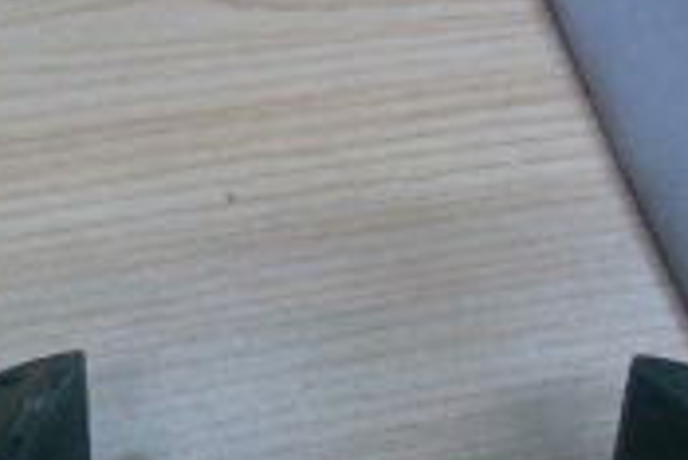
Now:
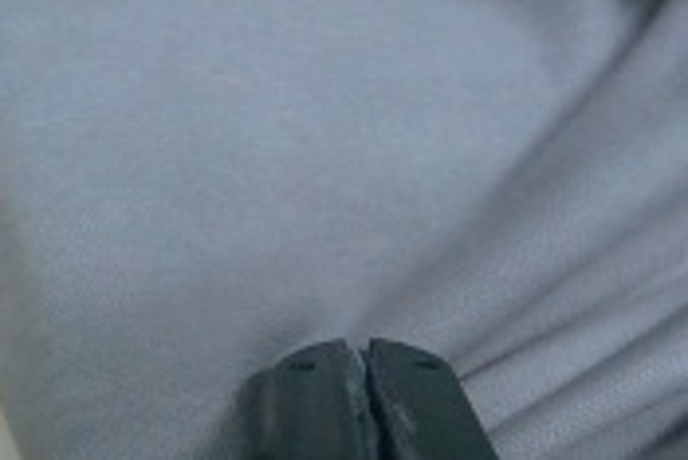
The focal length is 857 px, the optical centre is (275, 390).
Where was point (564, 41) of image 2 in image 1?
out of view
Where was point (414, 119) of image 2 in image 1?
out of view
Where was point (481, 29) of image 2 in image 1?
out of view
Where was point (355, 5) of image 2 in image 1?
out of view
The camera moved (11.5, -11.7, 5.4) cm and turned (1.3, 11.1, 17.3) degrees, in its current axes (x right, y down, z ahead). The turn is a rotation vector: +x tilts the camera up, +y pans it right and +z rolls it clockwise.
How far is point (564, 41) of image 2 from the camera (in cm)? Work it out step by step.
Same point in image 1: out of view, so can't triangulate
Depth by eye ~ 13.2 cm
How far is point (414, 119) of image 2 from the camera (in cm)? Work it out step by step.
Same point in image 1: out of view, so can't triangulate
Depth by eye ~ 11.9 cm
